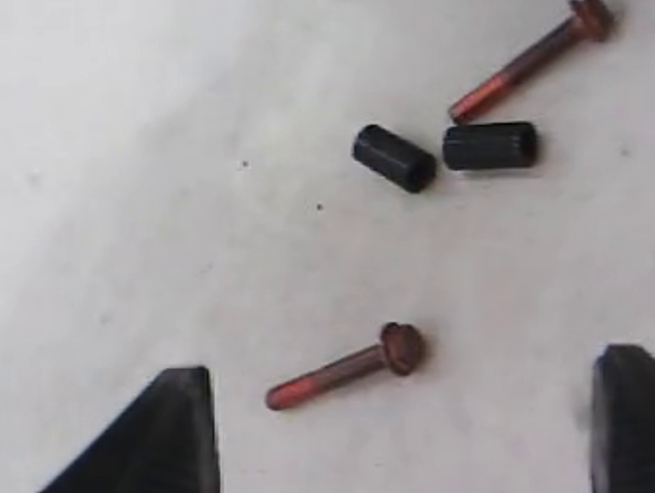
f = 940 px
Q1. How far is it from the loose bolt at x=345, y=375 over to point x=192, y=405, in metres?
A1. 0.255 m

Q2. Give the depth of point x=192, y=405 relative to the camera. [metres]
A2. 0.109 m

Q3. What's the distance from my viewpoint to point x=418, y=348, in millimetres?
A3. 351 mm

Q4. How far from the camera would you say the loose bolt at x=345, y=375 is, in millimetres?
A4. 361 mm

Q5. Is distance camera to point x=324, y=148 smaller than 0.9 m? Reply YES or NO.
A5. YES

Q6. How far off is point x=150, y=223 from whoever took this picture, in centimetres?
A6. 46.2 cm

